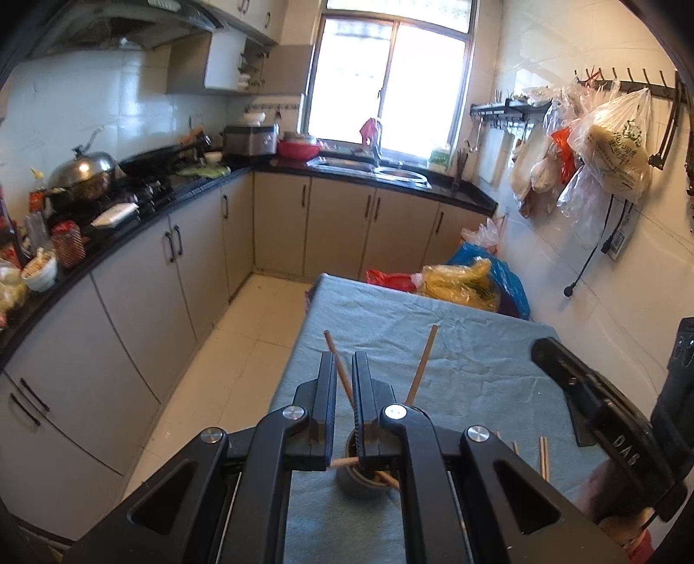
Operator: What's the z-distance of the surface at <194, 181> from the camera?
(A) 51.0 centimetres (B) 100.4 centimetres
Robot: (B) 100.4 centimetres
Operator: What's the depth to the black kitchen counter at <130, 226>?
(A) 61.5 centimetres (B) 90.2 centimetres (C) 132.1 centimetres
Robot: (A) 61.5 centimetres
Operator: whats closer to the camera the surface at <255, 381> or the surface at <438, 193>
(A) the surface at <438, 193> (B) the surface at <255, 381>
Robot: (B) the surface at <255, 381>
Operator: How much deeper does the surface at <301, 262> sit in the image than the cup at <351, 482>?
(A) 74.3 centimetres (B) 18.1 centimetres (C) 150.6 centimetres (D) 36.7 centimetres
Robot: (C) 150.6 centimetres
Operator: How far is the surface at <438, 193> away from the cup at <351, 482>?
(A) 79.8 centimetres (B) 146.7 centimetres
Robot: (B) 146.7 centimetres
